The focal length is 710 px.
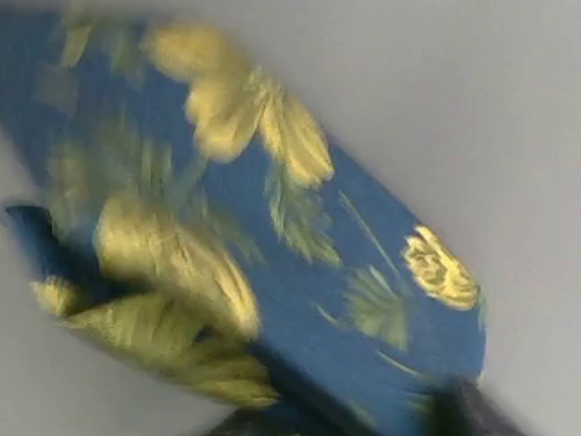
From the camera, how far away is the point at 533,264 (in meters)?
0.19

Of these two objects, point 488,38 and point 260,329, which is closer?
point 260,329

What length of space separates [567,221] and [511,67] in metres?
0.05

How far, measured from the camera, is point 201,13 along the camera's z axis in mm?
151

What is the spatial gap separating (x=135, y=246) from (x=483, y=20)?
0.10 m

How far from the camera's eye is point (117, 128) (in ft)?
0.44

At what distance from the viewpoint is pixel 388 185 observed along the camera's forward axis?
6.70 inches

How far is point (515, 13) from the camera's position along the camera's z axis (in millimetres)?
177

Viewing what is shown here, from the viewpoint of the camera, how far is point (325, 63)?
0.531ft

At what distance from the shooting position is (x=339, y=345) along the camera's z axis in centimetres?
13.2

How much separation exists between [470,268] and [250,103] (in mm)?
74

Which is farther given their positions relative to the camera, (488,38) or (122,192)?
(488,38)

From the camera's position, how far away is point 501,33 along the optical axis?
6.94 inches

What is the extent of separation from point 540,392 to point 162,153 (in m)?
0.13

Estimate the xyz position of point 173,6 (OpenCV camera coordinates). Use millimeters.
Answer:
(-23, -42, 150)

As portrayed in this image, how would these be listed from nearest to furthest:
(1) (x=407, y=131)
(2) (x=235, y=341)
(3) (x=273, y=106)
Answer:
(2) (x=235, y=341), (3) (x=273, y=106), (1) (x=407, y=131)

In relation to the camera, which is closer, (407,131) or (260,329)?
(260,329)

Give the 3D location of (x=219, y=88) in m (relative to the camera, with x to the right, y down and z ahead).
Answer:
(-0.013, -0.025, 0.145)

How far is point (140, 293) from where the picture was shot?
0.419 ft

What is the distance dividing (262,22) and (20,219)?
0.208 feet

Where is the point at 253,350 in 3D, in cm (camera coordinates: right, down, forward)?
(-0.6, 2.4, 12.6)

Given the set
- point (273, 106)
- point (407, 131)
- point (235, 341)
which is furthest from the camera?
point (407, 131)

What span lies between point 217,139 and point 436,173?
61 mm
